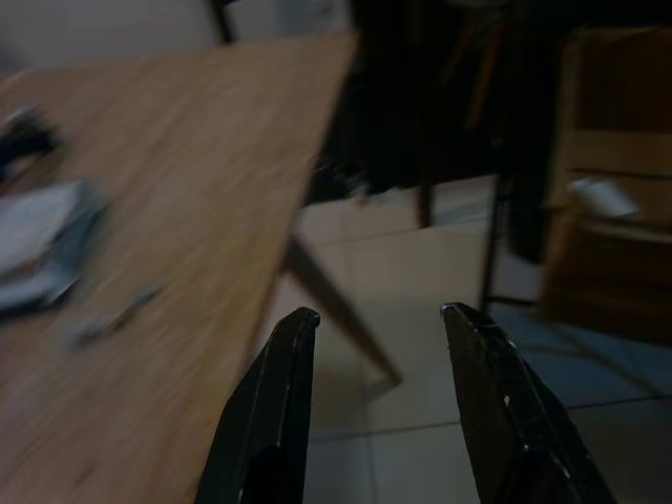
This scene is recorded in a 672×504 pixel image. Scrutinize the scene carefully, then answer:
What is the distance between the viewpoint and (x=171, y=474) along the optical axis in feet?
0.50

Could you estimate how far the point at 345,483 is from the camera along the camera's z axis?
2.714 ft

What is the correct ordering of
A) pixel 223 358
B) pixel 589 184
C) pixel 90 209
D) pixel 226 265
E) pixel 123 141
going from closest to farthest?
1. pixel 223 358
2. pixel 226 265
3. pixel 90 209
4. pixel 123 141
5. pixel 589 184

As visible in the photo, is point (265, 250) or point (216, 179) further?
point (216, 179)

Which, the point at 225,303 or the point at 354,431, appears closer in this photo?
the point at 225,303

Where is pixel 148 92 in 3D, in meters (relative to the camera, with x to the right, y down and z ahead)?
(-0.175, -0.145, 0.389)

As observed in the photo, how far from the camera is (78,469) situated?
0.519 feet

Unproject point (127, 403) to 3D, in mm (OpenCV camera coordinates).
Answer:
(-87, 61, 175)

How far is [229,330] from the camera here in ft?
0.63

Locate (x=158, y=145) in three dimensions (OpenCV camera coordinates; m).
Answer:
(-0.136, -0.080, 0.318)

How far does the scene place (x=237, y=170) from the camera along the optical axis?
278 millimetres

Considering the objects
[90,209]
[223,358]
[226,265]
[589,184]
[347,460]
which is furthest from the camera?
[347,460]

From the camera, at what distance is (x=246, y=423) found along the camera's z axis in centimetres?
7.0

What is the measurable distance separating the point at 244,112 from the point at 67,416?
9.35 inches

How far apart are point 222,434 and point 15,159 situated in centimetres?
37.1

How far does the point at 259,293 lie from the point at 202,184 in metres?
0.11

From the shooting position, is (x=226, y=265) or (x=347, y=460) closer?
(x=226, y=265)

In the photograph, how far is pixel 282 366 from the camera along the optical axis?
81 mm

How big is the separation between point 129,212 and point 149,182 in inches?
1.21

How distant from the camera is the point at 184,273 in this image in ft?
0.73

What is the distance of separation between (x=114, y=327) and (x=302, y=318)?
0.14 meters

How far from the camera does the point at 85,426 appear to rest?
0.17 m
